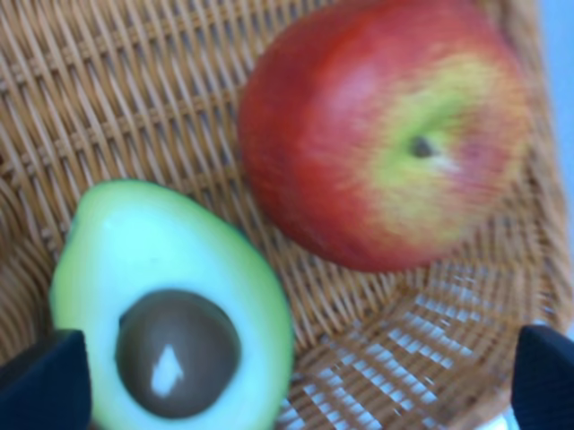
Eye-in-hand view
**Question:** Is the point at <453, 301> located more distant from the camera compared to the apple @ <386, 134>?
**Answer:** yes

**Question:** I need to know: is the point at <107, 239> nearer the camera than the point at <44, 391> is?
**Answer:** no

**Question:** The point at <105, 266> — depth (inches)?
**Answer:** 5.4 inches

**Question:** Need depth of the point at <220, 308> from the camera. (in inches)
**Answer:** 5.7 inches

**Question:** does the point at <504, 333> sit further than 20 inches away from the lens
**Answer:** no

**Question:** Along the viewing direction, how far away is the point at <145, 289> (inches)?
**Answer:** 5.5 inches

